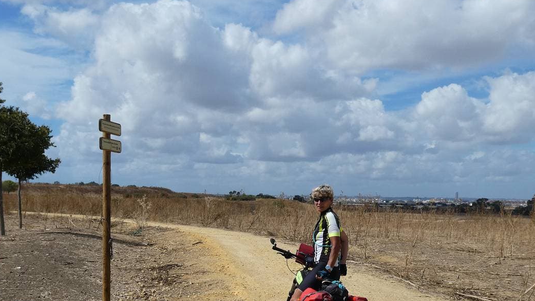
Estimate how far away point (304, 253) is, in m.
5.707
